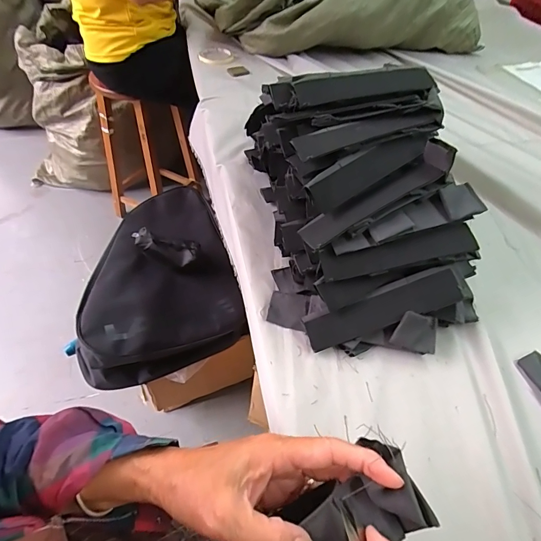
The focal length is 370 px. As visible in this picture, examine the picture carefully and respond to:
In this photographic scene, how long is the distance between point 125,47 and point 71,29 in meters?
0.987

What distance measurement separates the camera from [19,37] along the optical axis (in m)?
1.478

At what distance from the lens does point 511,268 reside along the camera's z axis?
54.8 centimetres

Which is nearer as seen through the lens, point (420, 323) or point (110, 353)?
point (420, 323)

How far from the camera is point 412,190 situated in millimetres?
438

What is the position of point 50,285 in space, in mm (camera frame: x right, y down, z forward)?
(-825, 55, 1389)

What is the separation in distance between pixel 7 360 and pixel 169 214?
80.2 cm

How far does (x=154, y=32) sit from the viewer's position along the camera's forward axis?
1107 millimetres

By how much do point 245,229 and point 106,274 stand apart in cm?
45.9

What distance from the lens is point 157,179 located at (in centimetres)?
163.5

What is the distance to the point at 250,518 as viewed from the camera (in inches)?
8.38

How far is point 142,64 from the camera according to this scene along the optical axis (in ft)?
3.432

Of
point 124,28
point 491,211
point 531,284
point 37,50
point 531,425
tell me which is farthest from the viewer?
point 37,50

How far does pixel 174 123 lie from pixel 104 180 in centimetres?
51.8

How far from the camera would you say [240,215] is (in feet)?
1.905

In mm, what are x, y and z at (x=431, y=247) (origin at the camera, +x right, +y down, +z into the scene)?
(191, -27, 439)

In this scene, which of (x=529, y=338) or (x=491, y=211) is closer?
(x=529, y=338)

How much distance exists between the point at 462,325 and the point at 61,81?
164.6 centimetres

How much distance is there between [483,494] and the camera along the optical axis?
34.8cm

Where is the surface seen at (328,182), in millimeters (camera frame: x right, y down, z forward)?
(69, -105, 439)

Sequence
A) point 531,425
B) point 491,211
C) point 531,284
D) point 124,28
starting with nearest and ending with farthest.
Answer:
1. point 531,425
2. point 531,284
3. point 491,211
4. point 124,28

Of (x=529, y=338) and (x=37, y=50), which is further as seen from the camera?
(x=37, y=50)

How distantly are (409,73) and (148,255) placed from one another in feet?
2.205
